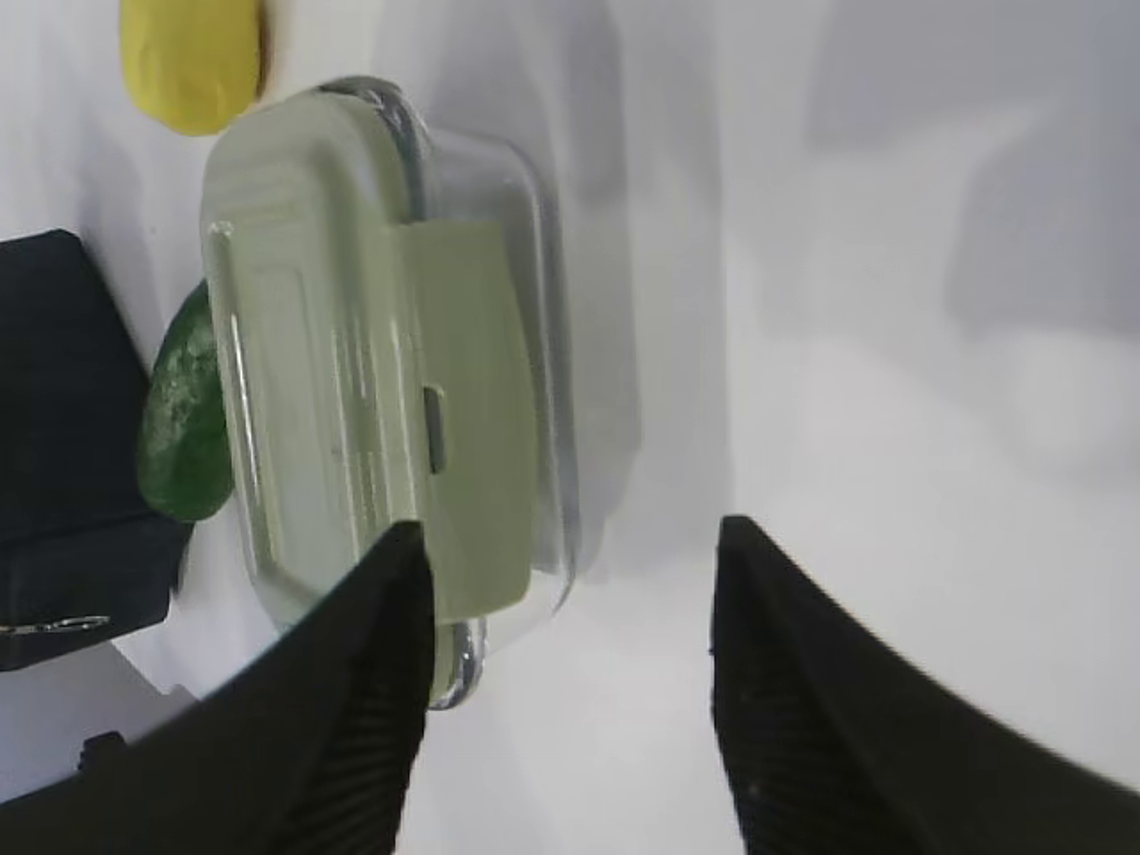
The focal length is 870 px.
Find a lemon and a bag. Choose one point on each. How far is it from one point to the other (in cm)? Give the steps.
Lemon: pixel (193, 61), depth ≈ 29.8 cm
Bag: pixel (63, 430), depth ≈ 44.3 cm
Gap across the image ≈ 18.2 cm
Depth gap = 44.3 − 29.8 = 14.5 cm
Total distance = √(gap across the image² + depth gap²) = √(18.2² + 14.5²) = 23.3 cm
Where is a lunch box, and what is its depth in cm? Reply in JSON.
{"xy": [358, 357], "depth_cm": 17.9}
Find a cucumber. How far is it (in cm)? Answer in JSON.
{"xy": [184, 419], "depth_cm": 34.9}
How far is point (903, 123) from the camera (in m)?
0.144
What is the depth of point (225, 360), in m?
0.229
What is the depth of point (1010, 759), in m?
0.067
